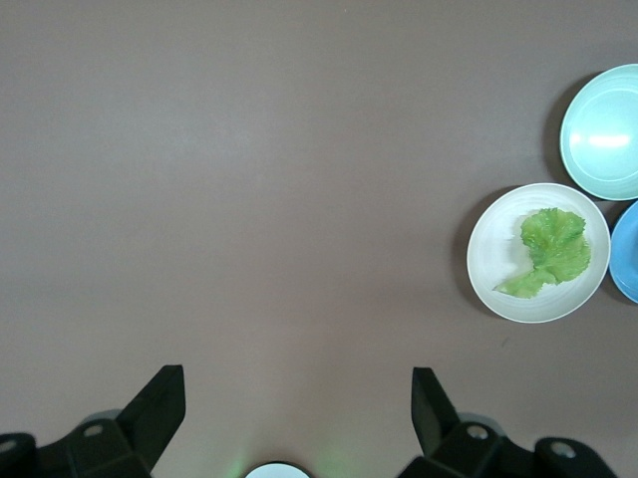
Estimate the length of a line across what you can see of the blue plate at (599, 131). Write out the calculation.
Real span ≈ 17.9 cm
Edges: (599, 75), (599, 196)
Span in pixels = 196 - 75 = 121 px
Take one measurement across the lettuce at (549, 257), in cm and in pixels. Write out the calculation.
Real span ≈ 14.7 cm
Edges: (532, 297), (569, 212)
Span in pixels = √((569 - 532)² + (297 - 212)²) = 93 px
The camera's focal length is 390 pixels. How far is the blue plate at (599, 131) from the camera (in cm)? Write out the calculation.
Distance from the camera = focal length · real span / span in pixels = 390 · 17.9 / 121 = 57.7 cm
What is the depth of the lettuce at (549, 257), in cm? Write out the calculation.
Distance from the camera = focal length · real span / span in pixels = 390 · 14.7 / 93 = 61.6 cm
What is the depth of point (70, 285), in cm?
65.0
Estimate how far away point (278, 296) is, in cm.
64.9
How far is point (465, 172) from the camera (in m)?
0.612
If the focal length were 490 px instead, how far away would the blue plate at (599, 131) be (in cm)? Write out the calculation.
Distance from the camera = focal length · real span / span in pixels = 490 · 17.9 / 121 = 72.5 cm
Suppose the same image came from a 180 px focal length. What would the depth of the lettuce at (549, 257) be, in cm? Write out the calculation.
Distance from the camera = focal length · real span / span in pixels = 180 · 14.7 / 93 = 28.5 cm
